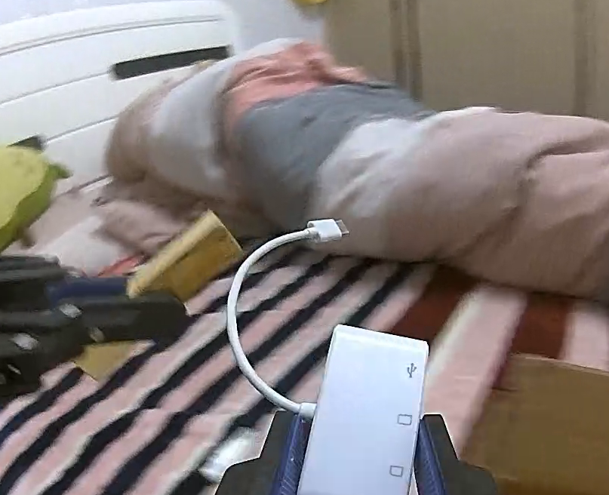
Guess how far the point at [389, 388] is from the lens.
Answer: It's 11.3 centimeters away.
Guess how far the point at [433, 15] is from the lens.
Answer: It's 192.1 centimeters away.
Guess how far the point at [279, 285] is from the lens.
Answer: It's 73.6 centimeters away.
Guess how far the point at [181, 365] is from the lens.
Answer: It's 56.2 centimeters away.
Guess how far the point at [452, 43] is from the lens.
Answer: It's 192.6 centimeters away.
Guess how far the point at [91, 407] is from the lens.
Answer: It's 50.0 centimeters away.
